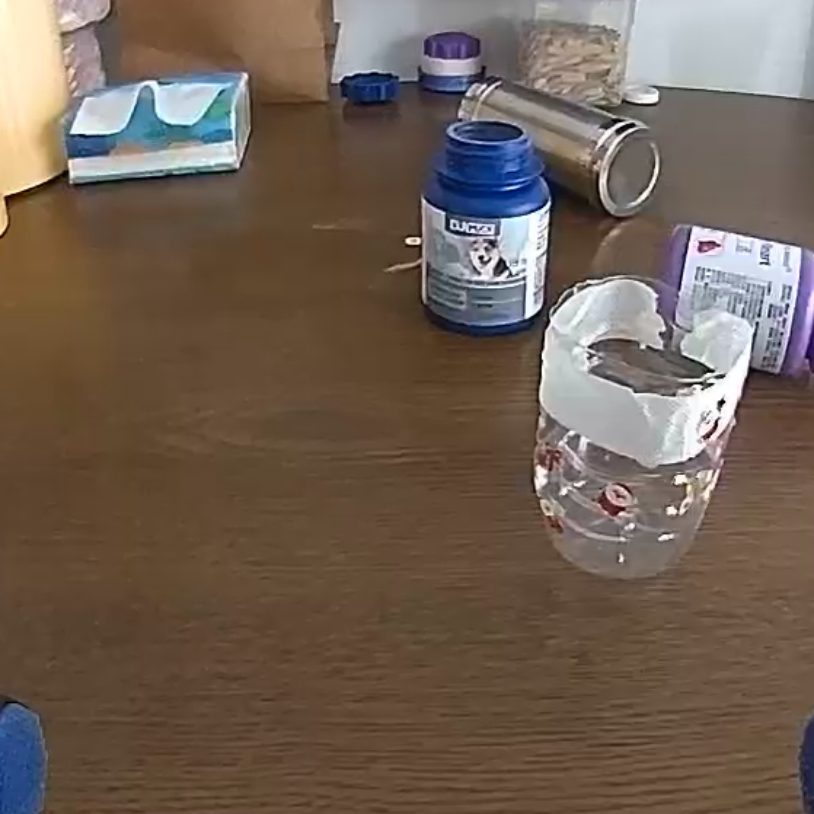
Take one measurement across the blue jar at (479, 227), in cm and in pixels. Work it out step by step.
Physical size ≈ 6.2 cm
Endpoints: (421, 224), (549, 231)
Apparent size = √((549 - 421)² + (231 - 224)²) = 128 px
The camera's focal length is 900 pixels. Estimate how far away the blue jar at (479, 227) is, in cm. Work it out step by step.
Distance = focal length · physical size / apparent size = 900 · 6.2 / 128 = 43.6 cm
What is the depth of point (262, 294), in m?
0.486
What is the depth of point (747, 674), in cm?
28.2
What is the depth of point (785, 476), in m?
0.362
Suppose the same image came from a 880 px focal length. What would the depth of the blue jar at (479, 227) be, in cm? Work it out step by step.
Distance = focal length · physical size / apparent size = 880 · 6.2 / 128 = 42.6 cm
